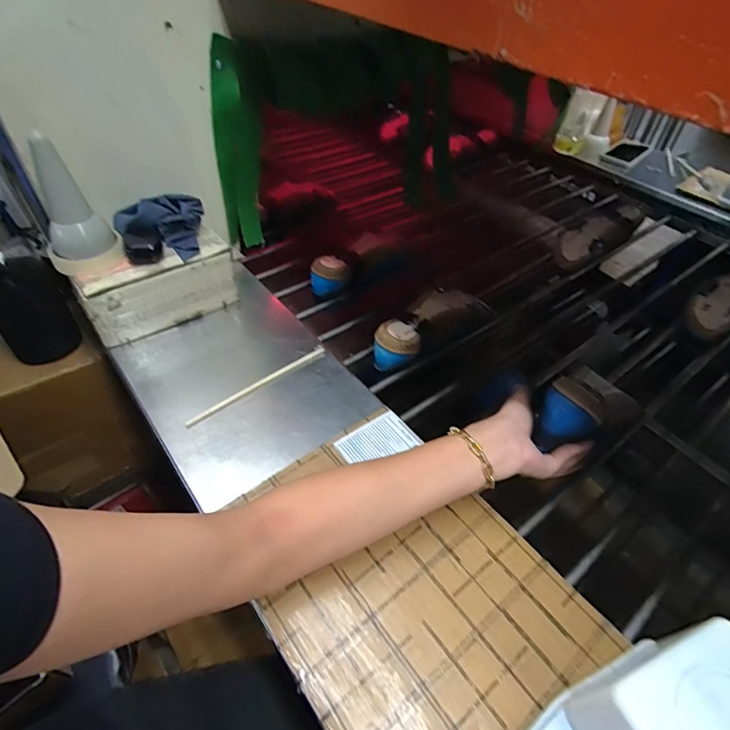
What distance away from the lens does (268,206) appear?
2.907 feet

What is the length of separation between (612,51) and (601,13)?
0.063 ft

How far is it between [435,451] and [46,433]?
0.654 m

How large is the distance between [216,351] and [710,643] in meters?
0.632

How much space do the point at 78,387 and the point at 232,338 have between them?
0.257 m

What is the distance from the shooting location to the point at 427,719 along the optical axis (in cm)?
33.4

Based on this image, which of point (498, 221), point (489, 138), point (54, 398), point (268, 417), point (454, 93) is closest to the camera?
point (268, 417)

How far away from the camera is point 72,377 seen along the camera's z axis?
683mm

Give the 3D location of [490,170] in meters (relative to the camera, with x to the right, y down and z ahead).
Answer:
(0.339, -0.525, 1.202)

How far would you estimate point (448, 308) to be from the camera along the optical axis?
685 millimetres

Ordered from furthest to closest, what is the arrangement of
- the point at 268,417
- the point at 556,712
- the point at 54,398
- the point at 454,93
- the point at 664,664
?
the point at 454,93 → the point at 54,398 → the point at 268,417 → the point at 556,712 → the point at 664,664

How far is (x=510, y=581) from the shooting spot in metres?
0.406

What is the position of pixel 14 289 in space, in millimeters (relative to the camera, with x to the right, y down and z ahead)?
(-462, -99, 588)

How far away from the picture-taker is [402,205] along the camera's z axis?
1025mm

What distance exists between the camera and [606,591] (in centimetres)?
68.3

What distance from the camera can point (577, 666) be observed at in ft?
1.190

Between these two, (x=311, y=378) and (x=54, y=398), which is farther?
(x=54, y=398)

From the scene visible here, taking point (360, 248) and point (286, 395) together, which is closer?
point (286, 395)

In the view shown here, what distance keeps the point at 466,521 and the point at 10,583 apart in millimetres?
367

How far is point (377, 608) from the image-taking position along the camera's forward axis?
384 millimetres

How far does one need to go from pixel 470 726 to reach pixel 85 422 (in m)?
0.708

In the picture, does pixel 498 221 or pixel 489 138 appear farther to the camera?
pixel 489 138

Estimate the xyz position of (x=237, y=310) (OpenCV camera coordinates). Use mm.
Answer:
(-193, -82, 676)
